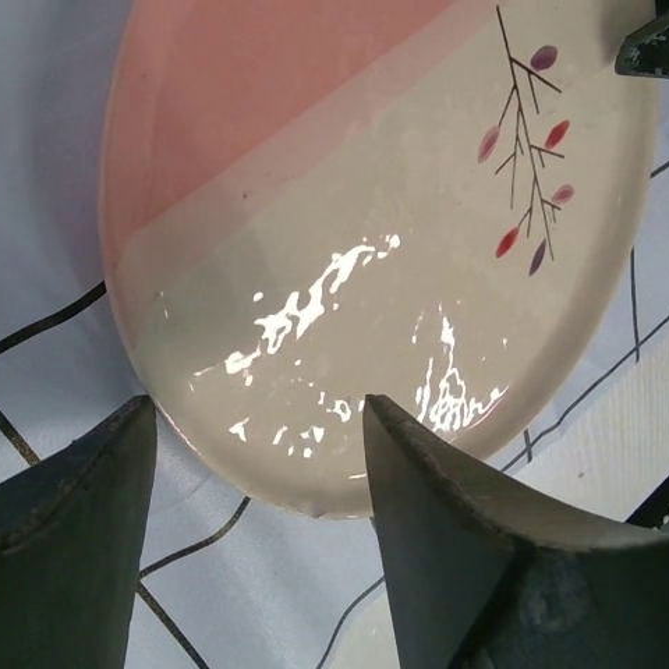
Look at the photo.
Say whether the round pink-and-cream ceramic plate located at (342, 209) is less than 10 cm from the pincer tips. Reply YES or NO.
Answer: YES
